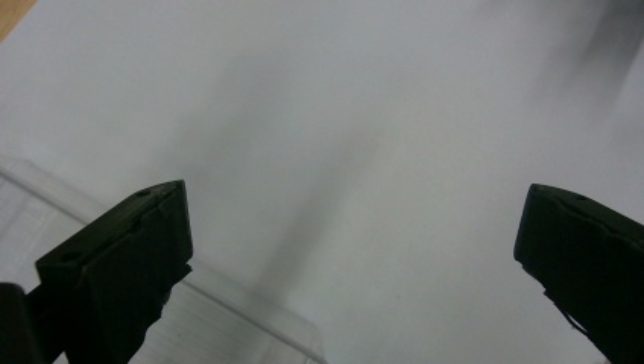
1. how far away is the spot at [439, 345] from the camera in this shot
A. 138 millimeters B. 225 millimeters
B
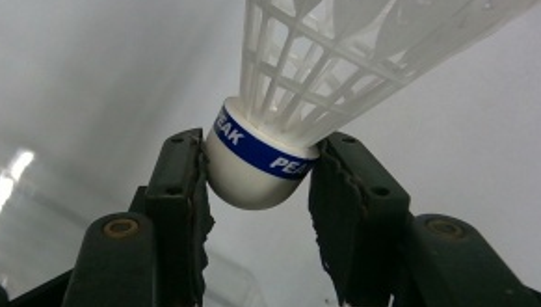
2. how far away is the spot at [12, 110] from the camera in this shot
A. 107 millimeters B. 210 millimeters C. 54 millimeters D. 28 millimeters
B
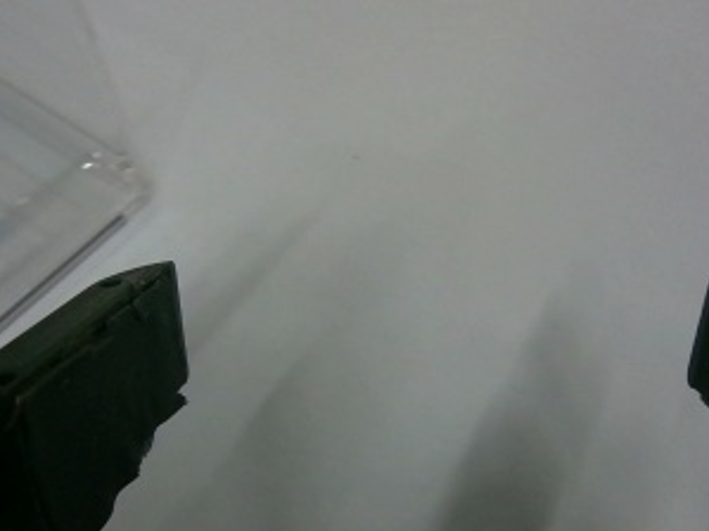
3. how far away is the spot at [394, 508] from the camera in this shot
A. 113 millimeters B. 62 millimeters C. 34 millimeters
A
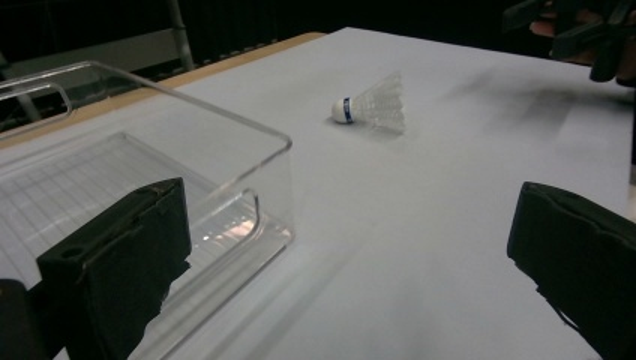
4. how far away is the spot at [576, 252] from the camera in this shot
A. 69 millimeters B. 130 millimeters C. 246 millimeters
A
